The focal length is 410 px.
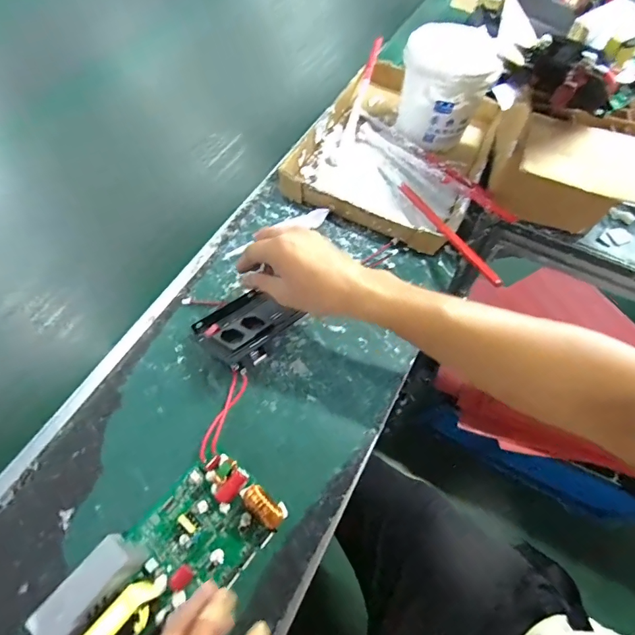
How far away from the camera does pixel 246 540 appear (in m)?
0.351

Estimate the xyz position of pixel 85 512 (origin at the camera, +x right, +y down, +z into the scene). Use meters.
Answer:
(-0.205, 0.172, 0.359)

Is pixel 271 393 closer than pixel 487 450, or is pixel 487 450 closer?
pixel 271 393

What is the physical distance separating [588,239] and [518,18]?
11.14 inches

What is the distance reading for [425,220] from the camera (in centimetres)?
51.5

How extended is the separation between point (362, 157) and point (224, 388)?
0.384 meters

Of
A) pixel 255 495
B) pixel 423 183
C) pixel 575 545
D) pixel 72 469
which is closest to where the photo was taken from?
pixel 255 495

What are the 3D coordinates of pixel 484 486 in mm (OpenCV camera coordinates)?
(429, 434, 1047)

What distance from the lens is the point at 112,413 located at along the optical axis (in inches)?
15.76

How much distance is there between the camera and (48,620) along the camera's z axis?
0.920 feet

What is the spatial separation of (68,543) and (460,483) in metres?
0.974

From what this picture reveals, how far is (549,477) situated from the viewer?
939 mm

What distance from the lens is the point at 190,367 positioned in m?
0.426

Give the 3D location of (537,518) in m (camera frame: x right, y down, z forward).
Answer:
(0.529, 0.483, 0.981)

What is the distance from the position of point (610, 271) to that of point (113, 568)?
63.2cm

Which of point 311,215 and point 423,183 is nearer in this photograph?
point 311,215

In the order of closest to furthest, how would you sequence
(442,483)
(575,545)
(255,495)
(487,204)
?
(255,495) → (487,204) → (575,545) → (442,483)

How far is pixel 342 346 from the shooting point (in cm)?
44.7

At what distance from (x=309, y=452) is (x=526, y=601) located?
314mm

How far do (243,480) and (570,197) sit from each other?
44.0 centimetres

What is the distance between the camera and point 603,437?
12.62 inches

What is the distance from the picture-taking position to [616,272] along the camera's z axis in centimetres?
53.0

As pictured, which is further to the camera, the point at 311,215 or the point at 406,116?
the point at 406,116
